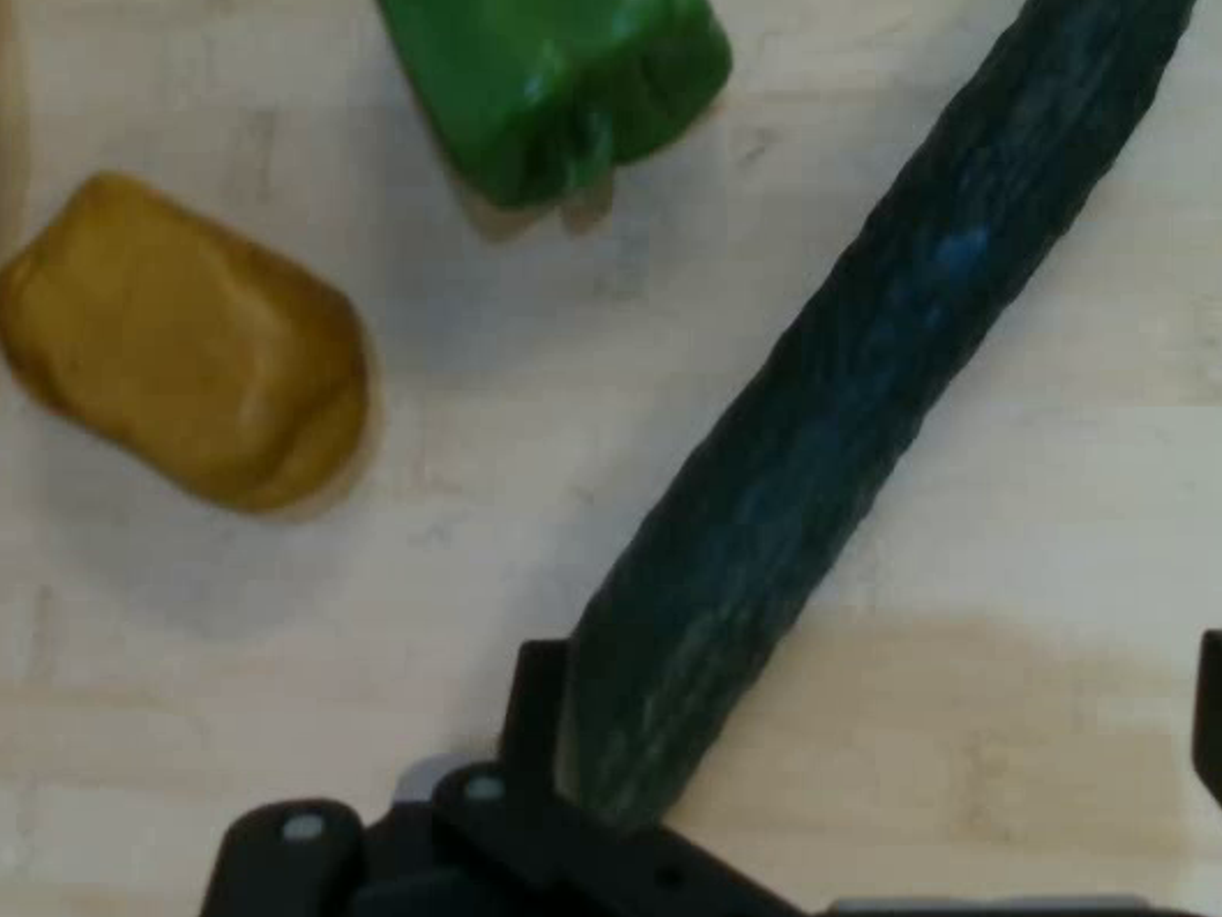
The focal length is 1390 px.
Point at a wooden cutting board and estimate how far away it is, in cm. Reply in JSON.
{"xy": [1170, 483], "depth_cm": 31.4}
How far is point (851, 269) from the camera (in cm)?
29.5
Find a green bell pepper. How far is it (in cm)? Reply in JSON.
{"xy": [534, 21], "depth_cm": 28.1}
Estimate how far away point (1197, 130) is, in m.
0.318
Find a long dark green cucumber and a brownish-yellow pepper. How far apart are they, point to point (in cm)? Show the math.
Long dark green cucumber: at (920, 324), depth ≈ 28.8 cm
Brownish-yellow pepper: at (188, 340), depth ≈ 30.7 cm
Gap in the image plane ≈ 15.6 cm
Depth gap = 30.7 - 28.8 = 1.9 cm
Distance = √(gap in the image plane² + depth gap²) = √(15.6² + 1.9²) = 15.7 cm
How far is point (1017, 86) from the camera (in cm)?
28.8
